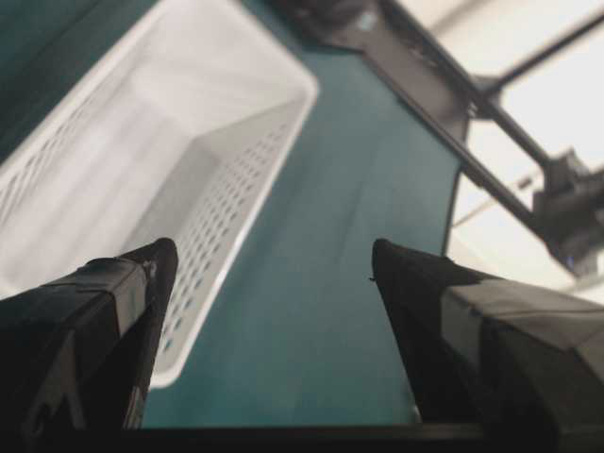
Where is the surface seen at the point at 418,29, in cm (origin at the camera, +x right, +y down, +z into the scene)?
(18.1, -27.4, 85.2)

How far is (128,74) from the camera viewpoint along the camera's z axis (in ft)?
1.719

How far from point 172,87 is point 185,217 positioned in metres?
0.120

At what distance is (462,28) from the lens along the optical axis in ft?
4.322

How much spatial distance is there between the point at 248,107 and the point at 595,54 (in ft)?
3.379

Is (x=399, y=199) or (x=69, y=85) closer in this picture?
(x=69, y=85)

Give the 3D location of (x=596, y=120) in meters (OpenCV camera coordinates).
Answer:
(0.688, -0.230, 1.343)

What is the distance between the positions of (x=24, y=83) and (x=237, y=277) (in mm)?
239

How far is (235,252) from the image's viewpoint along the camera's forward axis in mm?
388

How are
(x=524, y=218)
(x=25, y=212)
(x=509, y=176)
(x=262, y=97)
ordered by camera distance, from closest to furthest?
(x=25, y=212) → (x=262, y=97) → (x=524, y=218) → (x=509, y=176)

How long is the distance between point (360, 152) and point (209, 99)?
0.228 meters

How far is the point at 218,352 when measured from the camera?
49.6cm

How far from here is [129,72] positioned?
20.53 inches

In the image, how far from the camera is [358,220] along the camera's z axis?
0.660 metres

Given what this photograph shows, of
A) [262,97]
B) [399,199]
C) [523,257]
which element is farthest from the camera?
[523,257]

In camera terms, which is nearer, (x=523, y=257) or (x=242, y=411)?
(x=242, y=411)

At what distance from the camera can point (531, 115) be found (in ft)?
4.582

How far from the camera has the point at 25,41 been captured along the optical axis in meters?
0.499

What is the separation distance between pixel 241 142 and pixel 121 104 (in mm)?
112

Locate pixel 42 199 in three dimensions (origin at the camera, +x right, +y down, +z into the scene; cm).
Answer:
(-18.8, -1.8, 45.4)

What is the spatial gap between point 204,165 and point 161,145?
1.75 inches

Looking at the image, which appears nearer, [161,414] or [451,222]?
[161,414]

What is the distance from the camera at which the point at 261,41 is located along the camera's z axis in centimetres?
49.3
